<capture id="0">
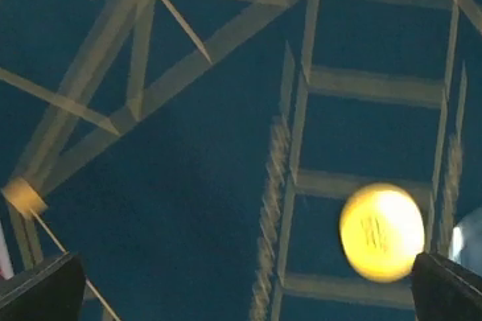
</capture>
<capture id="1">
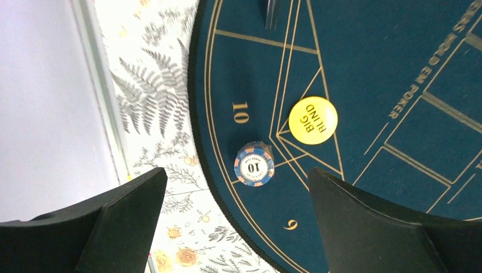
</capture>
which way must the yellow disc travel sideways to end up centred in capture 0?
left
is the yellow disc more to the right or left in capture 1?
right
